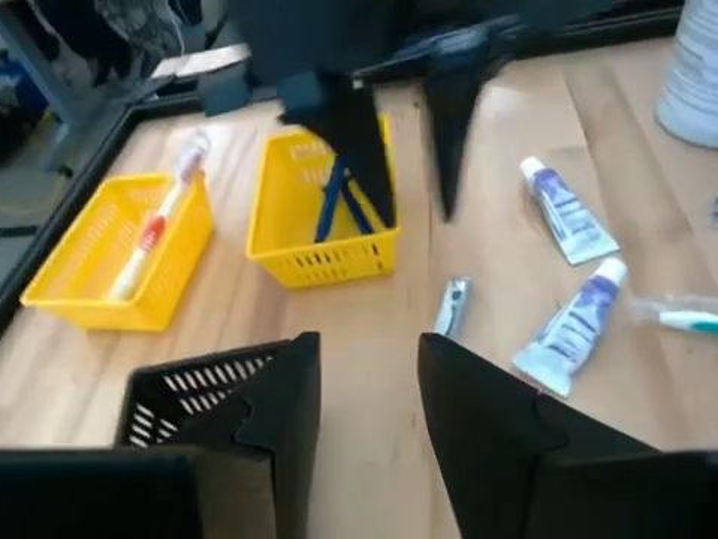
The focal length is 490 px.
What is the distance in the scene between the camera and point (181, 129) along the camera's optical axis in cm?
60.3

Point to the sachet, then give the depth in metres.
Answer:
(448, 304), 0.341 metres

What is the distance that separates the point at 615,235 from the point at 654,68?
0.234 meters

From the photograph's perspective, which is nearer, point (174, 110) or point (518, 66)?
point (518, 66)

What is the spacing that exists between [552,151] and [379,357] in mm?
249

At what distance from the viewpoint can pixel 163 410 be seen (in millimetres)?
309

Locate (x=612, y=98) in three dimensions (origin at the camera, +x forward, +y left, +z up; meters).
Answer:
(0.473, -0.239, 0.162)

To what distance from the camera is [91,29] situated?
2636mm

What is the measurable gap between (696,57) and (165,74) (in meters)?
0.640

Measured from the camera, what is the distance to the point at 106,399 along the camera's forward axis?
353mm

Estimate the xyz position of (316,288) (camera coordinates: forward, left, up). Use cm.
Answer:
(38.6, 3.5, -1.5)

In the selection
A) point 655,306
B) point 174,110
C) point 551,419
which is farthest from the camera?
point 174,110

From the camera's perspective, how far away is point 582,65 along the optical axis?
1.701ft

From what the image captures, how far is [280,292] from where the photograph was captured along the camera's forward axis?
15.42 inches

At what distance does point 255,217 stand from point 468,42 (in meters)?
0.217

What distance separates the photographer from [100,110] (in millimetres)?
2702

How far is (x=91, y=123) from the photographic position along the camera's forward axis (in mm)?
2633

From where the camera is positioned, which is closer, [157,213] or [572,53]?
[157,213]
